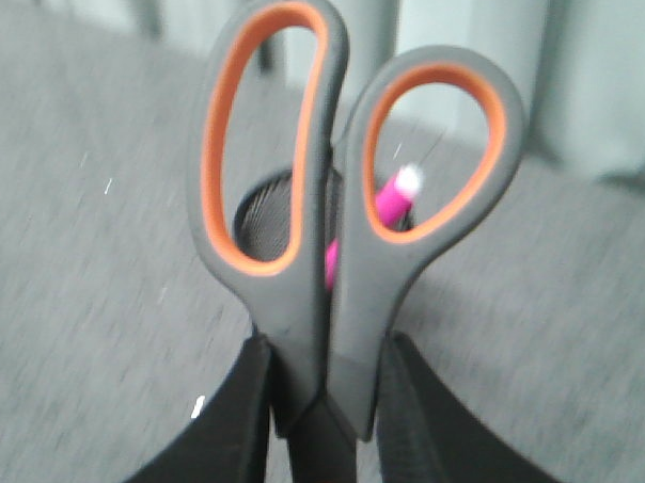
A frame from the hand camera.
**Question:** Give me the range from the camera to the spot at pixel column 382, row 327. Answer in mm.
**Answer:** 114 mm

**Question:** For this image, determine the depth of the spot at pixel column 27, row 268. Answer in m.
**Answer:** 0.361 m

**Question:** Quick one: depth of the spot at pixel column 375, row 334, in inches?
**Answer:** 4.5 in

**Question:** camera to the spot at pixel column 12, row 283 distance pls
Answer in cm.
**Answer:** 35.1 cm

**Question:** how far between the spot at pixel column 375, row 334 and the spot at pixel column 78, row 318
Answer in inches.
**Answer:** 10.8 in

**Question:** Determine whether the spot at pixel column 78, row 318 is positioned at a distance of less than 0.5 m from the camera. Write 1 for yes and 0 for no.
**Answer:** 1

